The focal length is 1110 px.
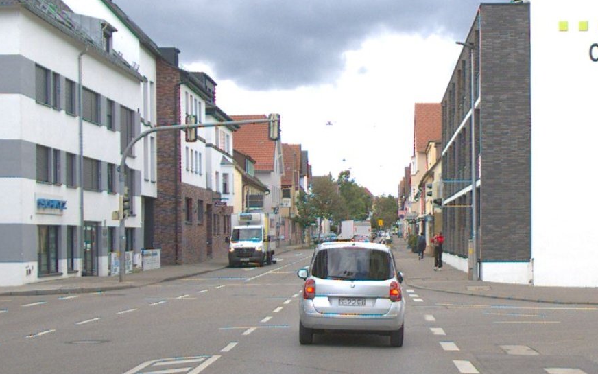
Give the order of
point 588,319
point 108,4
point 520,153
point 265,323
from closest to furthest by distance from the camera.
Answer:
point 265,323 → point 588,319 → point 520,153 → point 108,4

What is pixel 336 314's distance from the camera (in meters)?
16.5

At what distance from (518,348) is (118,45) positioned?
43.3 meters

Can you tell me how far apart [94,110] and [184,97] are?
14594 mm

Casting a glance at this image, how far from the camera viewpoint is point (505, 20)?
3927 cm

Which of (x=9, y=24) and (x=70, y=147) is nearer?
(x=9, y=24)

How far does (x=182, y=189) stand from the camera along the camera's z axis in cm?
6183

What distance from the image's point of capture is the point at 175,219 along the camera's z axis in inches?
2432

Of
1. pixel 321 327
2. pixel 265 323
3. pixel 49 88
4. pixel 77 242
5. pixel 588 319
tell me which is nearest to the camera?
pixel 321 327

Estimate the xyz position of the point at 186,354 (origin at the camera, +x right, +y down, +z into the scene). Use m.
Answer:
(-1.59, 2.27, 15.88)

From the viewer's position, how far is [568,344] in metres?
18.0

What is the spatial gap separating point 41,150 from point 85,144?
5496 millimetres

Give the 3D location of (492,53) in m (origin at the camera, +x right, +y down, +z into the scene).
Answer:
(6.87, -4.52, 39.25)

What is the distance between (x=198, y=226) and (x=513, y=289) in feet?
112

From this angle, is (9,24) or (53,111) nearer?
(9,24)

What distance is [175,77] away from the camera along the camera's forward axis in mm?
62040

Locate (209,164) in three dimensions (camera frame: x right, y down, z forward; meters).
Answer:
(-5.83, -1.40, 73.96)

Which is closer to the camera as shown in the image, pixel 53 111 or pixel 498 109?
pixel 498 109

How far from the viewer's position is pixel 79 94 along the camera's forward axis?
152 ft

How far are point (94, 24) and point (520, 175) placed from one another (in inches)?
857

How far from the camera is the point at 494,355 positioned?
16023 mm

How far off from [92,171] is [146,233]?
1342cm

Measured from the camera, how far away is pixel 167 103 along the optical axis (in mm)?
62002
